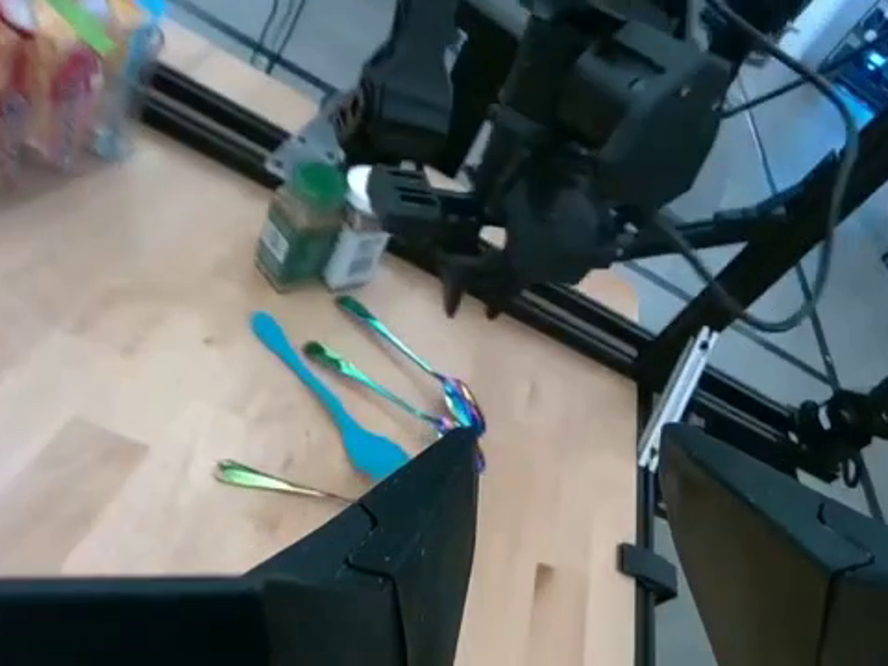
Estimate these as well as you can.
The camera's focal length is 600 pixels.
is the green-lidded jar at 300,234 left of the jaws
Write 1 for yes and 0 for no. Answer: 1
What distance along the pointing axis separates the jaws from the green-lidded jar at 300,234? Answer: 36.3 centimetres.
